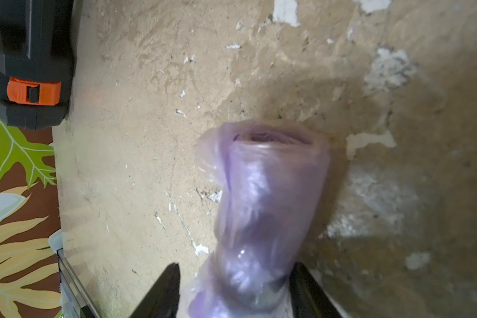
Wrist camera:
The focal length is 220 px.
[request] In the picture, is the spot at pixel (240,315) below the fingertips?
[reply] Yes.
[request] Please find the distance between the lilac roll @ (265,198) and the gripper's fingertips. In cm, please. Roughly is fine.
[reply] 4 centimeters.
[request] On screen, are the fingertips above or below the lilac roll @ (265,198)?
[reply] Below.
